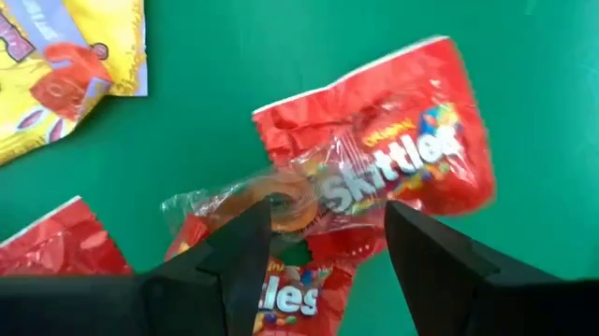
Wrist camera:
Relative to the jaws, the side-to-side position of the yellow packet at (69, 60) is 8.3 cm left.
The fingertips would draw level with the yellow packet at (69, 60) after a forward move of 0.6 cm.
